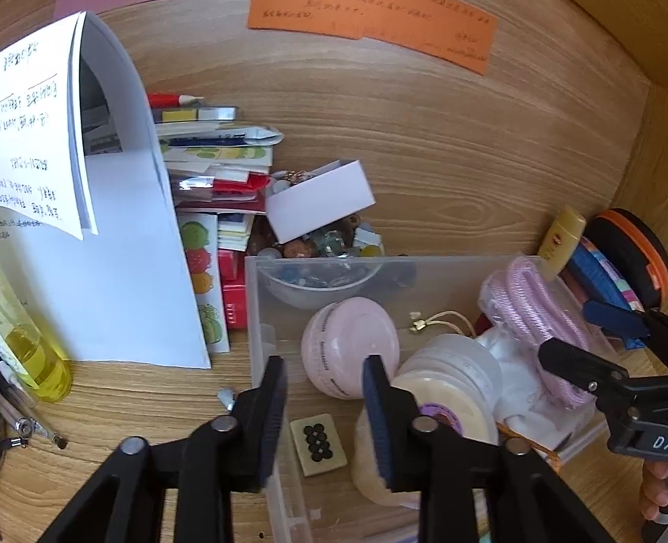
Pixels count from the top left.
Operator: How distant is the tile at pixel [318, 444] from the spot at [67, 302]? (in cm) Format: JSON
Robot: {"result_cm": 18.3}
Operator: Compute the depth of the tabletop at pixel [144, 415] in camera coordinates. (in cm) Format: JSON
Robot: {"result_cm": 16.1}
Operator: From where the camera stands, is the bin at pixel [275, 532] or the spot at [558, 238] closer? Format: JSON
Robot: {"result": "bin at pixel [275, 532]"}
Operator: depth check: the spot at [395, 371] vs the tile at pixel [318, 444], which is farther
Format: JSON
Robot: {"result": "spot at [395, 371]"}
